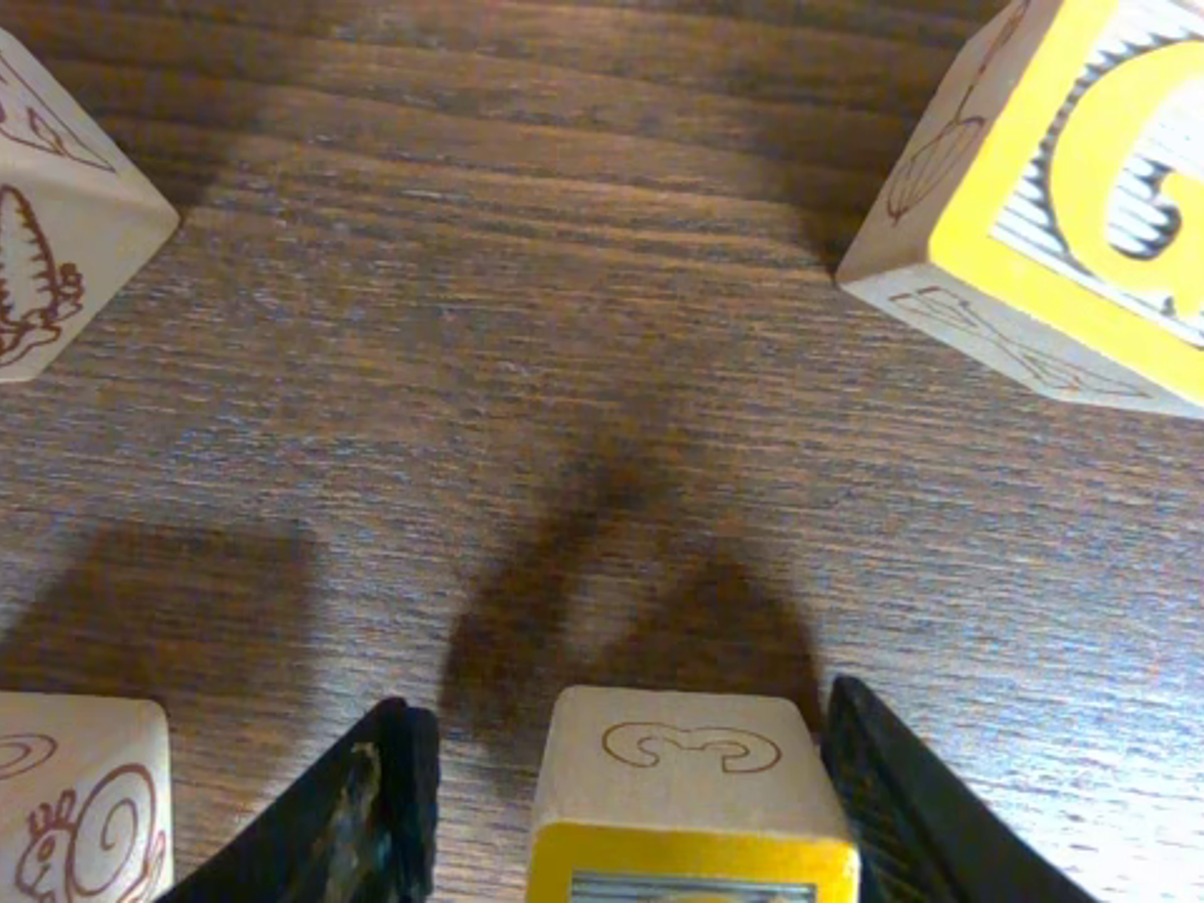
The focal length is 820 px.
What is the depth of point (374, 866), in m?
0.085
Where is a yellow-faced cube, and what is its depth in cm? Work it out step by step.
Position in the image: (691, 783)
Opposite edges: (535, 793), (836, 793)
Size in pixels = 836 - 535 = 301 px
True size ≈ 2.9 cm
Depth = focal length × true size / size in pixels = 820 × 2.9 / 301 = 7.9 cm
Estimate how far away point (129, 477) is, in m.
0.103
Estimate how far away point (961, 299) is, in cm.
7.1
